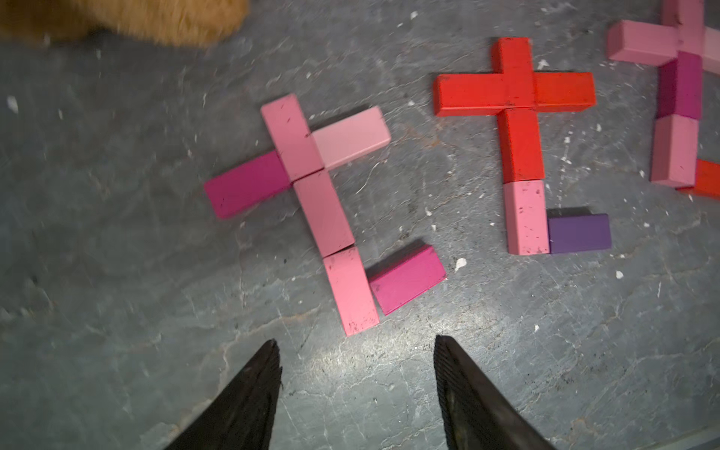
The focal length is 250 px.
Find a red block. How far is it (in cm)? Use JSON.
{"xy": [518, 128], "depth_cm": 22.1}
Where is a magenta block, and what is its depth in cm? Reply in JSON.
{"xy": [406, 280], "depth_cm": 20.4}
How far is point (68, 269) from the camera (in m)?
0.192
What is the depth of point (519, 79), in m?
0.224
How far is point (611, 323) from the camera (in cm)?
23.6
